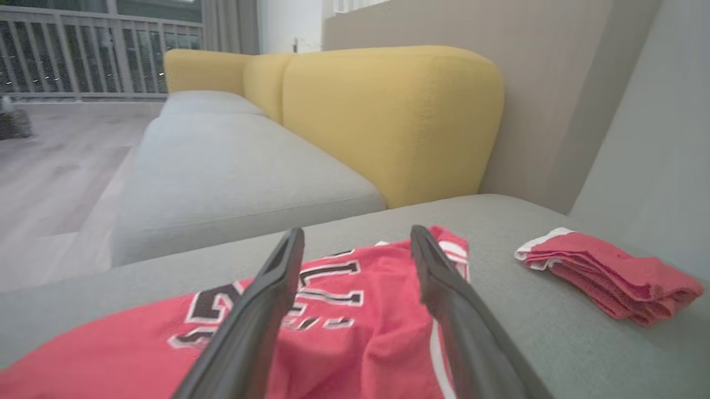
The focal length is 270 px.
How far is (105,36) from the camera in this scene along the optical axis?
8.210ft

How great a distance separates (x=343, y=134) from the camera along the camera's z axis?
892 mm

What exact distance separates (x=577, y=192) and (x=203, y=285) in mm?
867

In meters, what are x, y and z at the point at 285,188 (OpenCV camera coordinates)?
(-0.145, -0.006, 0.583)

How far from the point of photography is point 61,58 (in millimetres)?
2399

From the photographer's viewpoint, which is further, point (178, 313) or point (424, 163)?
point (424, 163)

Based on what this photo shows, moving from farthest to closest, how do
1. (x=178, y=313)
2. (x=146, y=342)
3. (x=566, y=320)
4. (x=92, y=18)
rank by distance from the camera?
(x=92, y=18), (x=566, y=320), (x=178, y=313), (x=146, y=342)

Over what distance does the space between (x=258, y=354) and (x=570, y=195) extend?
2.859 ft

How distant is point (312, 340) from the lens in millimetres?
157

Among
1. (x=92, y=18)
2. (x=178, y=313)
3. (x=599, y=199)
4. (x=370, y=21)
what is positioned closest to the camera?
(x=178, y=313)

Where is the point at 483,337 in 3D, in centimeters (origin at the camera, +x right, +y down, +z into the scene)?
(3.0, 3.4, 6.1)

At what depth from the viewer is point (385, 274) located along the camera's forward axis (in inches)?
8.70

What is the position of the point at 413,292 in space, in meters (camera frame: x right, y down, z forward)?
(0.046, 0.079, 0.207)

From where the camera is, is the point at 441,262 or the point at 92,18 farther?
the point at 92,18

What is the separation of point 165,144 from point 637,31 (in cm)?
119.8

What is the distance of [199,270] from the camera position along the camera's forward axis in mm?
302

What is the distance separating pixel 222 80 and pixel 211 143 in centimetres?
175.0

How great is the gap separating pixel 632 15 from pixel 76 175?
2199mm

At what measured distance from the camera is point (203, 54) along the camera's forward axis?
6.996ft

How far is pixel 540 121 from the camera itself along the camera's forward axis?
2.117ft

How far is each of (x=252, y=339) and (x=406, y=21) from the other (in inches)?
46.65

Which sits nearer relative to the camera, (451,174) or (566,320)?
(566,320)

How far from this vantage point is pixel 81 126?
217.6 cm
